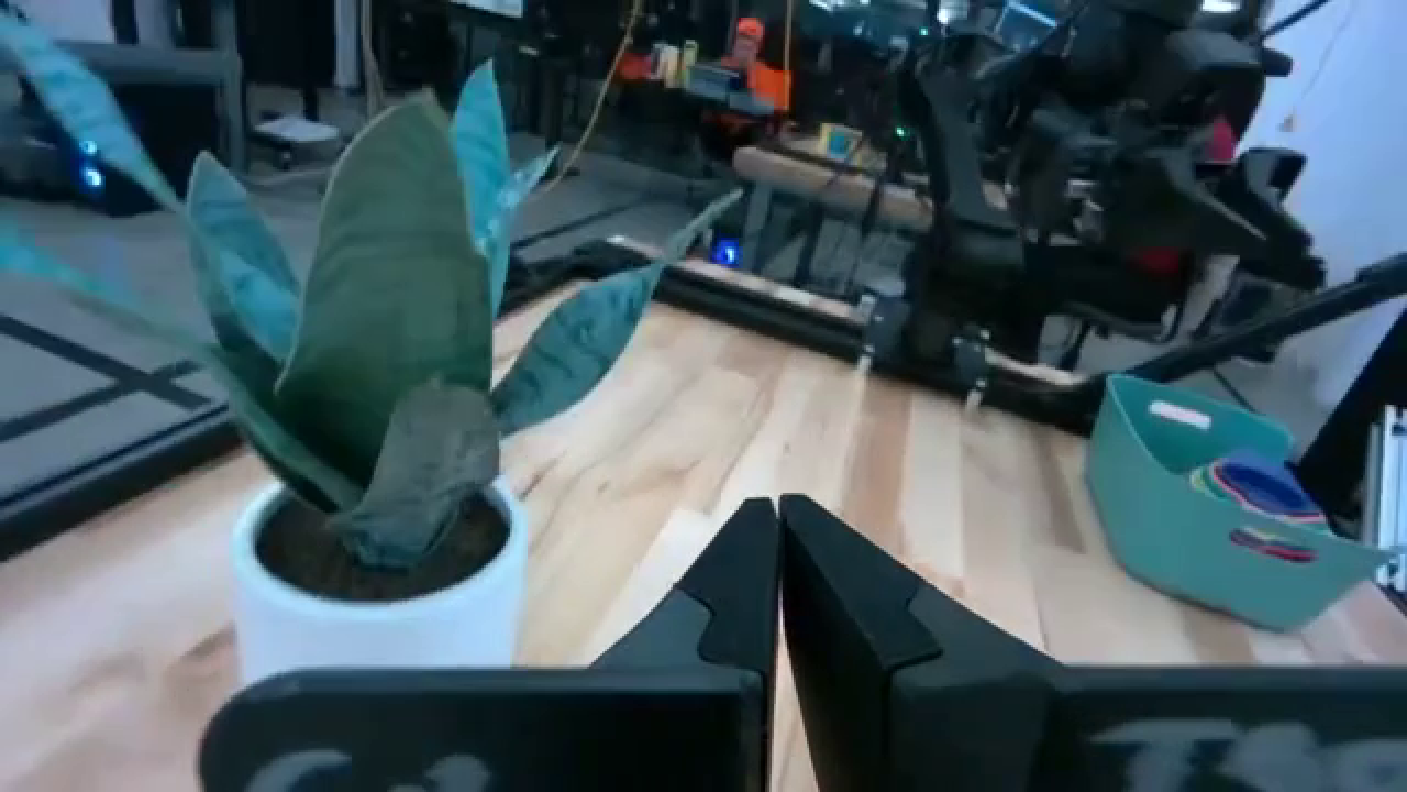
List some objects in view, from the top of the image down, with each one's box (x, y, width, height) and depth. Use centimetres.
1. green potted plant: [0, 15, 736, 667]; 22.6 cm
2. teal plastic basket: [1086, 376, 303, 255]; 43.3 cm
3. folded colorful cloth: [1189, 451, 139, 79]; 46.2 cm

